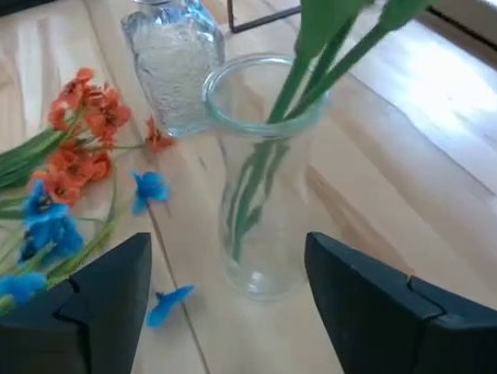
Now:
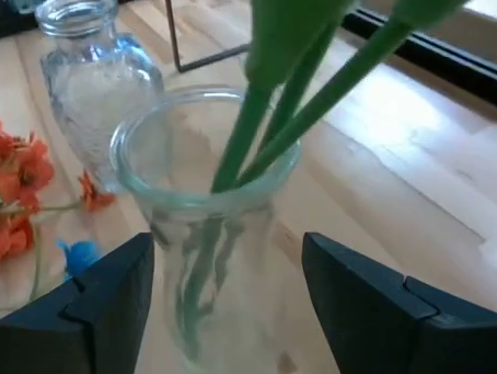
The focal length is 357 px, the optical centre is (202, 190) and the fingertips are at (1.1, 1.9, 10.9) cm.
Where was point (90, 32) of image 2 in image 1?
[167, 0]
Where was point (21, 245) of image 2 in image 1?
[101, 173]
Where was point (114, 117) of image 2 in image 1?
[182, 72]
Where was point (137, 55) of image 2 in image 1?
[203, 19]
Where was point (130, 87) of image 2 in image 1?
[196, 46]
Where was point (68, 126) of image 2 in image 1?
[145, 77]
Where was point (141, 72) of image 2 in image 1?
[207, 35]
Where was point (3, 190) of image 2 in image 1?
[94, 125]
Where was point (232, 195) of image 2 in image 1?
[281, 125]
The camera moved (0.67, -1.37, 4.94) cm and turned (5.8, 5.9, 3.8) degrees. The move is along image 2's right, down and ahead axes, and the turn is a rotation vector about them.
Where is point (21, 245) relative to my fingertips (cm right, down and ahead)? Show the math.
In image 1: (101, 173)
Lens distortion: small
Corrected for the turn = (101, 173) rotated by (-5.8, -5.9, -3.8) degrees = (60, 217)
Parallax in x = 60 - 21 = 39 px
Pixels from centre = 60 - 202 = -142 px
Depth = (focal length * move right - pixels from centre * move ahead) / parallax = (357 * 0.67 - (-142) * 4.94) / 39 = (239.19 - (-701.48)) / 39 = 940.67 / 39 = 24.1 cm
Right of the camera = (x - centre x) * depth / focal length = (21 - 202) * 24.1 / 357 = -12.2 cm
Down from the camera = (y - centre y) * depth / focal length = (245 - 190) * 24.1 / 357 = 3.7 cm
Offset = (right, down, depth) - fingertips = (-12.2, 3.7, 24.1) - (1.1, 1.9, 10.9) = (-13.3, 1.8, 13.2) cm
Is that point where the fingertips would close? no
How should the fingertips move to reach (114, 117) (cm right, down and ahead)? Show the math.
In image 1: (182, 72)
Lens distortion: small
Corrected for the turn = (182, 72) rotated by (-5.8, -5.9, -3.8) degrees = (139, 113)
Parallax in x = 139 - 114 = 25 px
Pixels from centre = 139 - 202 = -63 px
Depth = (focal length * move right - pixels from centre * move ahead) / parallax = (357 * 0.67 - (-63) * 4.94) / 25 = (239.19 - (-311.22)) / 25 = 550.41 / 25 = 22.0 cm
Right of the camera = (x - centre x) * depth / focal length = (114 - 202) * 22.0 / 357 = -5.4 cm
Down from the camera = (y - centre y) * depth / focal length = (117 - 190) * 22.0 / 357 = -4.5 cm
Offset = (right, down, depth) - fingertips = (-5.4, -4.5, 22.0) - (1.1, 1.9, 10.9) = (-6.5, -6.4, 11.1) cm
Is that point where the fingertips would close? no
